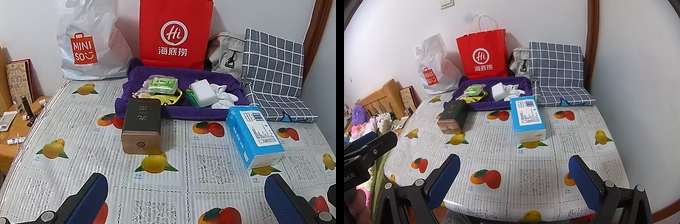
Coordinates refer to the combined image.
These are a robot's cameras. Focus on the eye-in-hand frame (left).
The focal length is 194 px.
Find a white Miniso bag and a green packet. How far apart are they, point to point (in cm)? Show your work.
White Miniso bag: at (88, 33), depth ≈ 45.6 cm
Green packet: at (162, 84), depth ≈ 52.6 cm
Offset in the image plane ≈ 25.6 cm
Depth offset = 52.6 − 45.6 = 7.0 cm
Total distance = √(offset in the image plane² + depth offset²) = √(25.6² + 7.0²) = 26.5 cm
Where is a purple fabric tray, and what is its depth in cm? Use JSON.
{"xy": [184, 112], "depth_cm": 49.2}
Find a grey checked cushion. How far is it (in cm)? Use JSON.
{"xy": [276, 74], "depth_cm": 62.4}
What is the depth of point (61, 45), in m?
0.500
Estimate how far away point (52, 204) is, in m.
0.282
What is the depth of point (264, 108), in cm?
55.6
